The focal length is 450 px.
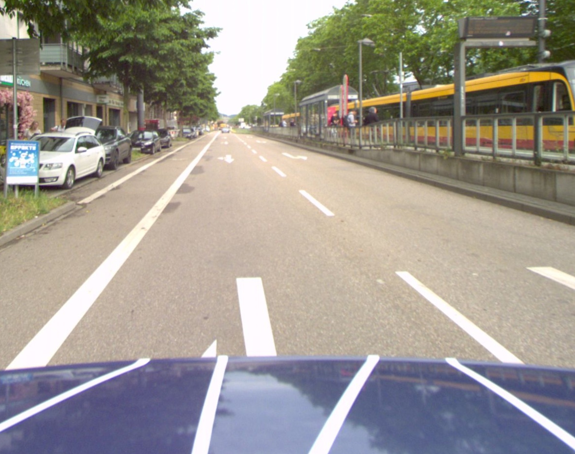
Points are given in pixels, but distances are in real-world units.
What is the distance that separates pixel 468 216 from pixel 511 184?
133 cm

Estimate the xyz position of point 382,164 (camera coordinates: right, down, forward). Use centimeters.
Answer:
(308, -217, 1550)

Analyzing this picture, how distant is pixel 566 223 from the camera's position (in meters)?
7.18

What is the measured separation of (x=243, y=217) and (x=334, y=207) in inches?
76.7

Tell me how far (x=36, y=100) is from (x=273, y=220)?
1680 centimetres

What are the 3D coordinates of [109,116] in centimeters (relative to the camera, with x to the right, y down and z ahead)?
(-1375, -825, 3179)

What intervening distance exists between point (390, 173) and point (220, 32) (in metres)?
13.6

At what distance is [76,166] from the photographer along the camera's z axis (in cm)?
1137

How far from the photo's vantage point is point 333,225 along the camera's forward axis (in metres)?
7.60

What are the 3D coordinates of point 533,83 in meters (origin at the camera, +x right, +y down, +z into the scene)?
(8.80, -5.28, 16.96)

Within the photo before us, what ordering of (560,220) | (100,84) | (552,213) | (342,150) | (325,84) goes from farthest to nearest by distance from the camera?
(325,84)
(100,84)
(342,150)
(552,213)
(560,220)

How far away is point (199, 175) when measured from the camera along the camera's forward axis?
15253 mm

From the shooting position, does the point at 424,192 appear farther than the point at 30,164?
Yes

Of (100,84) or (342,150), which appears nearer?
(342,150)

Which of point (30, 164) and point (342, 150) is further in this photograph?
point (342, 150)

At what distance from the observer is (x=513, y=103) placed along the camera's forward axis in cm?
1830

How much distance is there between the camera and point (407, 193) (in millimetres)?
10597

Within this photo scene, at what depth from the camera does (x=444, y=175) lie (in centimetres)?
1140

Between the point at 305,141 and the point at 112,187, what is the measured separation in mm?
18482

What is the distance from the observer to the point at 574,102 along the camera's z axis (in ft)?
61.1

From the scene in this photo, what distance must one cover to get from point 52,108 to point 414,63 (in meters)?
32.8

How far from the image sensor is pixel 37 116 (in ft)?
62.0

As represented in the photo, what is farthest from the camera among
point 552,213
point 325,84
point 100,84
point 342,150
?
point 325,84
